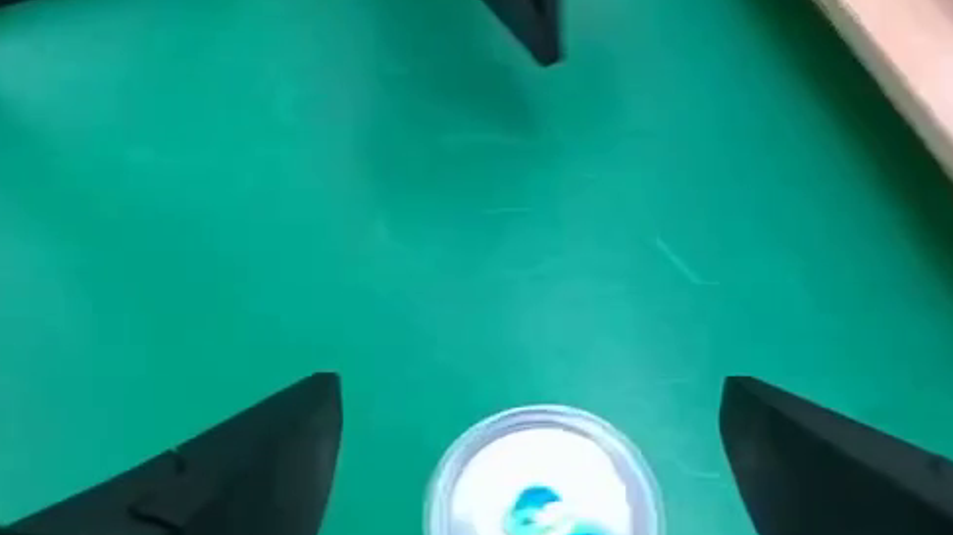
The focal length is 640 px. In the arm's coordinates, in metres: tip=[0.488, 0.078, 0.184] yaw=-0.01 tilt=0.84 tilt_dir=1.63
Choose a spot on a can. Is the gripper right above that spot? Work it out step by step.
Can: at (544, 518)
Going straight down, the gripper lands at: (538, 461)
Error right in the image ≈ 0.001 m
Error up in the image ≈ -0.013 m
Image right, in the arm's axes = (cos(yaw), sin(yaw)) = (cos(-0.01), sin(-0.01)) = (1.000, -0.010)
Image up, in the arm's axes = (-sin(yaw), cos(yaw)) = (0.010, 1.000)
Move = error right × image right + error up × image up = 0.001 × (1.000, -0.010) + (-0.013) × (0.010, 1.000) = (0.001, -0.013) m
New position = tip + move = (0.488, 0.078) + (0.001, -0.013) = (0.489, 0.065) m
Length of the move = √(0.001² + (-0.013)²) = 0.013 m
Lined up (within 0.02 m)? 0.013 < 0.02, so yes
